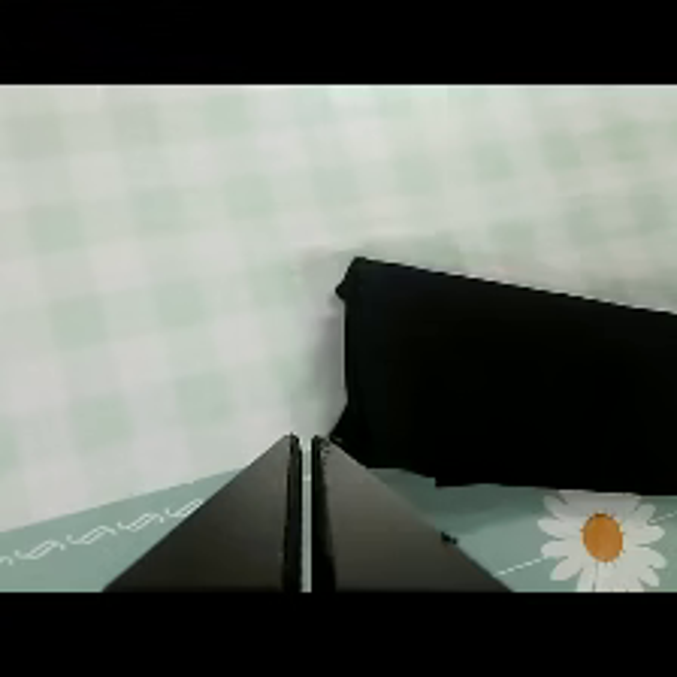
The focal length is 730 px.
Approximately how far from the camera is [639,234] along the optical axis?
688mm

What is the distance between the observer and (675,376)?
24.95 inches

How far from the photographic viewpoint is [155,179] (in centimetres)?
58.1

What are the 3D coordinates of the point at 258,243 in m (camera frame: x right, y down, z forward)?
(-0.046, -0.087, 0.590)

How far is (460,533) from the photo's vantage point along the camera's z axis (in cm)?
57.6

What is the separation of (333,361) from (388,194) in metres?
0.159

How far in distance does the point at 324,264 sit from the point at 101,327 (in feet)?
0.610

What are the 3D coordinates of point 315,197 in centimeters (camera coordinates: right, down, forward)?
(0.0, -12.9, 61.3)

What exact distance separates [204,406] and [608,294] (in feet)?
1.258

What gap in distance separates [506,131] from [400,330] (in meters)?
0.241

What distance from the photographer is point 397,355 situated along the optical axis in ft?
1.888

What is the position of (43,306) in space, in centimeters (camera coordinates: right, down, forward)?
(-20.0, -3.2, 53.5)

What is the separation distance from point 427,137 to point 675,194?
26.0 cm

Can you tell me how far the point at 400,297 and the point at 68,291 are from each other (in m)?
0.257

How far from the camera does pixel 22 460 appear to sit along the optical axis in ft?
1.666

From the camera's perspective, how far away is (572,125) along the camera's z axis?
0.699 meters

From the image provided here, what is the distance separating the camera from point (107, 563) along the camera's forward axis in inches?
19.90

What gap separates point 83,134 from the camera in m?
0.576
